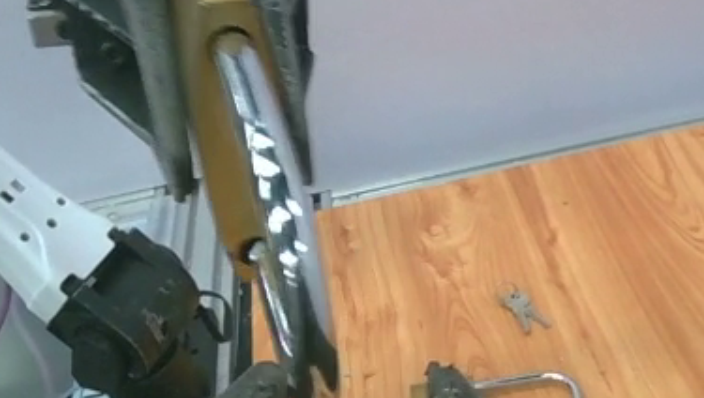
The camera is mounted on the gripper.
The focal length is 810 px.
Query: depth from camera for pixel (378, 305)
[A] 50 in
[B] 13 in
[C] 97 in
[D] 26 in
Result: D
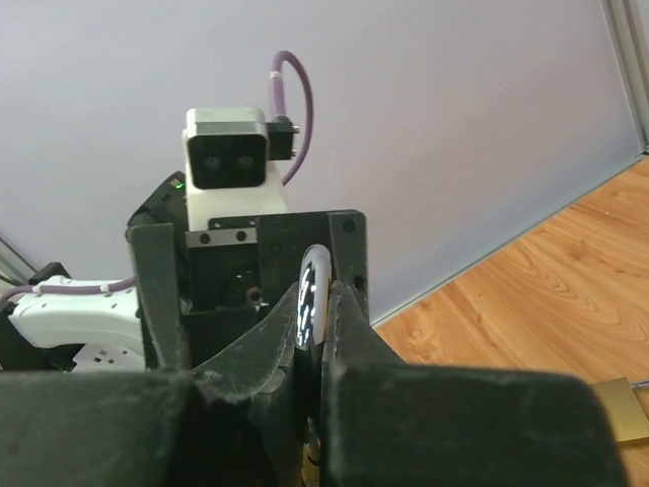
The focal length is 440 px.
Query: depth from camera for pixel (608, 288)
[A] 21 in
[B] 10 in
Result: A
